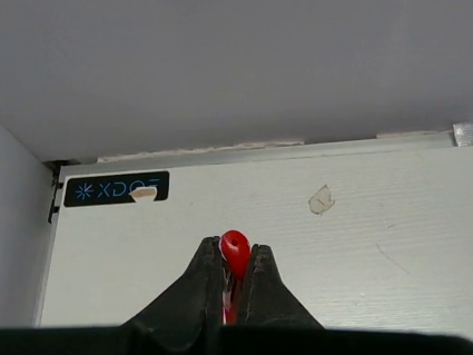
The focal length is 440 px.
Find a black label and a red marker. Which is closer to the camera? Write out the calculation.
Black label: pixel (112, 188), depth ≈ 45.7 cm
Red marker: pixel (234, 244), depth ≈ 13.4 cm
Comparison: 13.4 < 45.7
Closer to the camera: red marker
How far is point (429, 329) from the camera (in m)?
0.37
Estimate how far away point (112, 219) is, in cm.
44.1
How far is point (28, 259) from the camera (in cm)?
44.8
